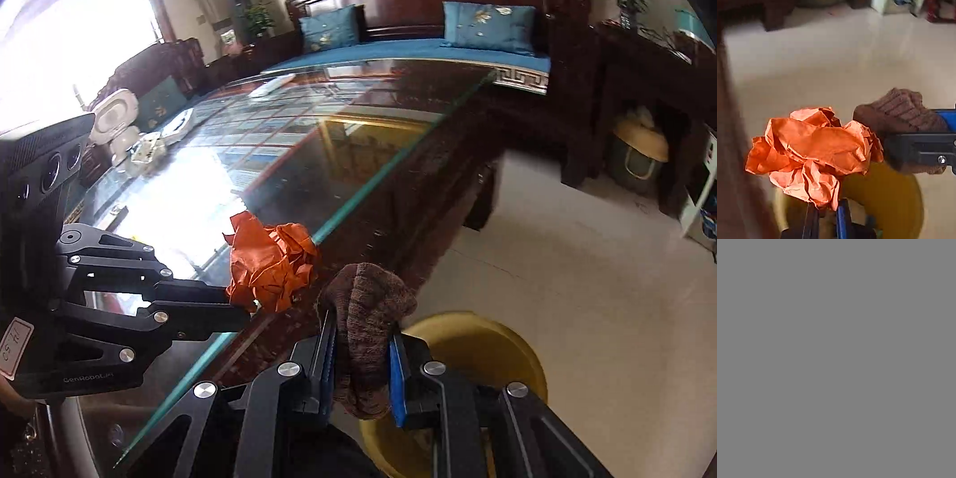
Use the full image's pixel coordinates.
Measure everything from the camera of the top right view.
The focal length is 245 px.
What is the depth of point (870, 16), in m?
1.371
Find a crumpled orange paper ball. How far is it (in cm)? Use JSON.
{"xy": [814, 152], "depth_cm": 11.2}
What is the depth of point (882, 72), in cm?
106.4
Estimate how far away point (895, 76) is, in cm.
106.7
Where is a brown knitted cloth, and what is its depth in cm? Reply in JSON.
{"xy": [900, 117], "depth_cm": 14.7}
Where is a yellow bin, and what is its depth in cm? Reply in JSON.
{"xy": [889, 196], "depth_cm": 55.6}
